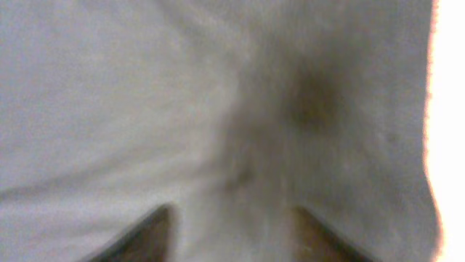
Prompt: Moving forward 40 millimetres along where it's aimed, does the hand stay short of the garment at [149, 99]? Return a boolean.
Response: True

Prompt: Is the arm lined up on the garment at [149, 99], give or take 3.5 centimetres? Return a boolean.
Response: False

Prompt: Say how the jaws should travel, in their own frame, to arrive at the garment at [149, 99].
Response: 56 millimetres left, then 23 millimetres up, then 83 millimetres forward

